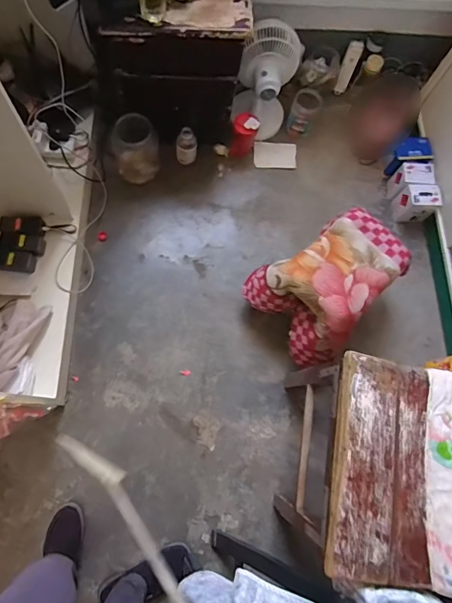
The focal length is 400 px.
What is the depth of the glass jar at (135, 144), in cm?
140.3
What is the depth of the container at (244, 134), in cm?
148.1
